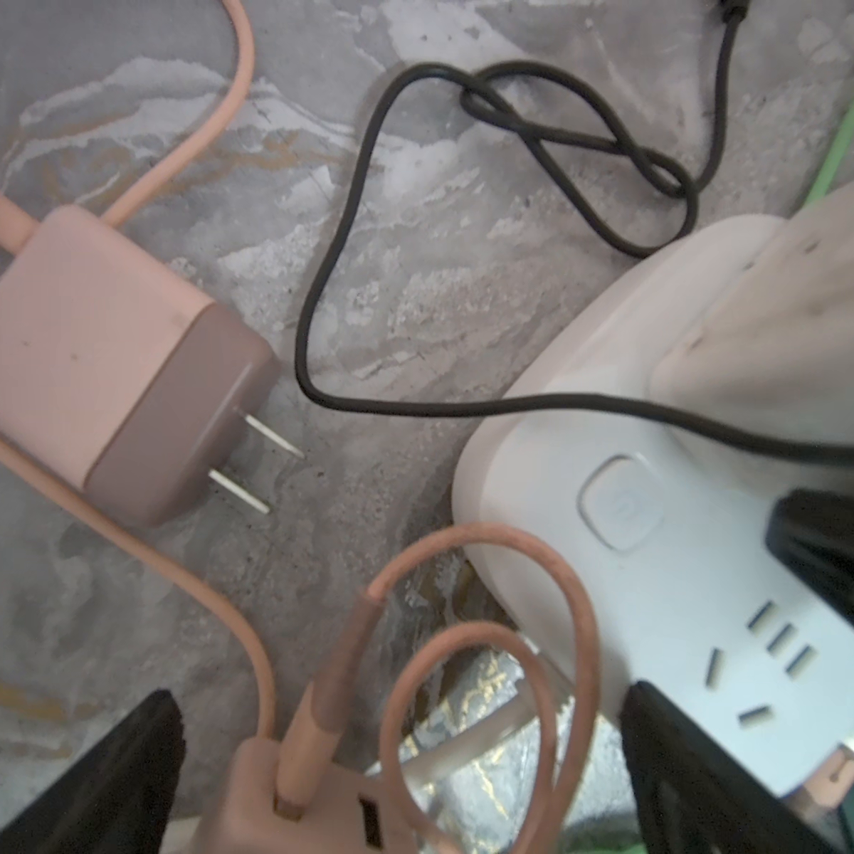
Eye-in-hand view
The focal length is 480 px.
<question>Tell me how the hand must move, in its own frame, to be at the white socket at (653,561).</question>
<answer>right by 5.1 centimetres / up by 2.4 centimetres / forward by 1.3 centimetres</answer>
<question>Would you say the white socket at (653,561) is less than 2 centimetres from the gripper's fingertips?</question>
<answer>no</answer>
